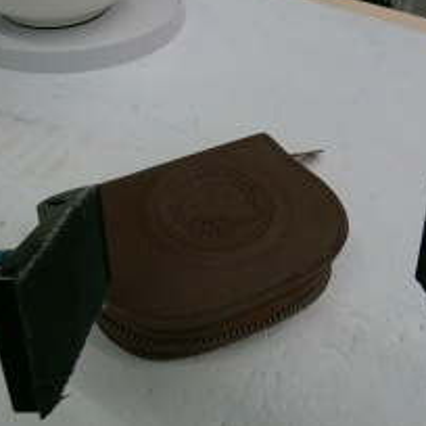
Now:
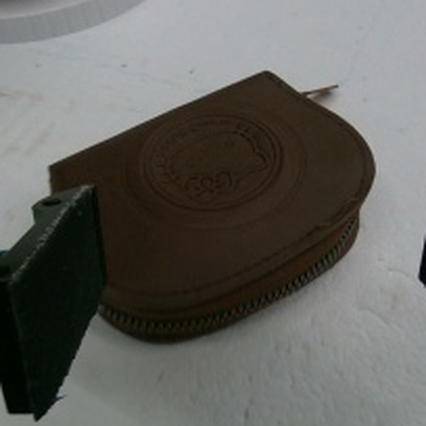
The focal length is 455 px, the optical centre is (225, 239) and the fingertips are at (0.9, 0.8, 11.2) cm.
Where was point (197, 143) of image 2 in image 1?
[201, 190]
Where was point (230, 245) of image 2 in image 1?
[224, 281]
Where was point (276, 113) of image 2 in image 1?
[269, 171]
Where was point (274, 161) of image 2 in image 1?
[265, 213]
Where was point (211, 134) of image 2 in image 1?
[214, 184]
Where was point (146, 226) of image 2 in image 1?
[153, 258]
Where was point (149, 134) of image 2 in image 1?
[160, 177]
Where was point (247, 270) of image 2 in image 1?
[236, 304]
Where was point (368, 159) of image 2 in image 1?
[343, 220]
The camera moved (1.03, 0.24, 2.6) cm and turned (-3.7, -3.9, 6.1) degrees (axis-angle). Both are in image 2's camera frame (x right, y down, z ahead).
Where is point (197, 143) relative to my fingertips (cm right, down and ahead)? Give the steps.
Match in image 1: (201, 190)
Lens distortion: small
With the camera's turn undone = (201, 190) rotated by (3.7, 3.9, -6.1) degrees = (225, 161)
Disparity in x = 225 - 197 = 28 px
Pixels from centre = 225 - 225 = 0 px
Depth = (focal length · move right - pixels from centre · move ahead) / disparity = (455 · 1.03 - 0 · 2.6) / 28 = (468.65 - 0) / 28 = 468.65 / 28 = 16.7 cm
Right of the camera = (x - centre x) · depth / focal length = (197 - 225) · 16.7 / 455 = -1.0 cm
Down from the camera = (y - centre y) · depth / focal length = (143 - 239) · 16.7 / 455 = -3.5 cm
Offset = (right, down, depth) - fingertips = (-1.0, -3.5, 16.7) - (0.9, 0.8, 11.2) = (-1.9, -4.3, 5.5) cm
Between the fingers? no
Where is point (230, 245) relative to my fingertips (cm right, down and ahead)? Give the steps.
Match in image 1: (224, 281)
Lens distortion: small
With the camera's turn undone = (224, 281) rotated by (3.7, 3.9, -6.1) degrees = (258, 250)
Disparity in x = 258 - 230 = 28 px
Pixels from centre = 258 - 225 = 33 px
Depth = (focal length · move right - pixels from centre · move ahead) / disparity = (455 · 1.03 - 33 · 2.6) / 28 = (468.65 - 85.8) / 28 = 382.85 / 28 = 13.7 cm
Right of the camera = (x - centre x) · depth / focal length = (230 - 225) · 13.7 / 455 = 0.2 cm
Down from the camera = (y - centre y) · depth / focal length = (245 - 239) · 13.7 / 455 = 0.2 cm
Offset = (right, down, depth) - fingertips = (0.2, 0.2, 13.7) - (0.9, 0.8, 11.2) = (-0.7, -0.6, 2.5) cm
Between the fingers? no
